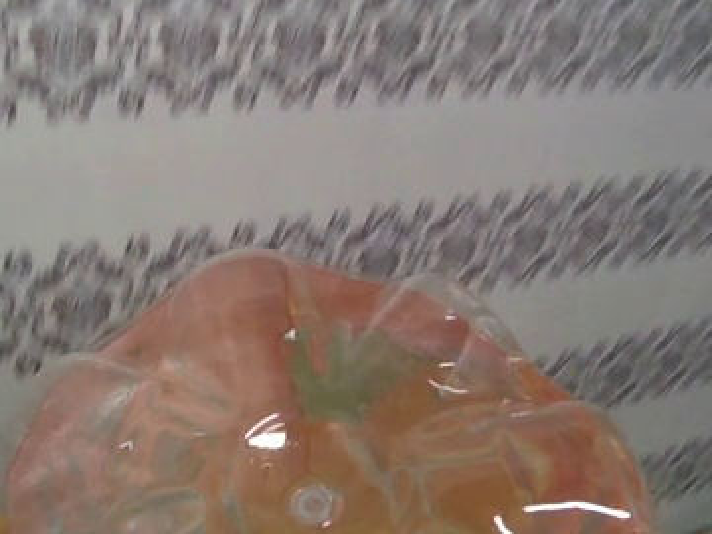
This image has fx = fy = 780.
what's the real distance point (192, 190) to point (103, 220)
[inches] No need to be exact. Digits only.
2

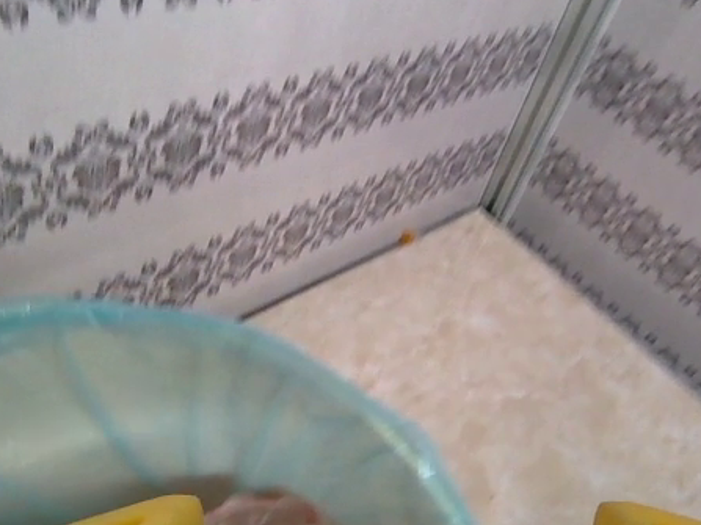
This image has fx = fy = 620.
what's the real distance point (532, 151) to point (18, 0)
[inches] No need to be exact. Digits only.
23

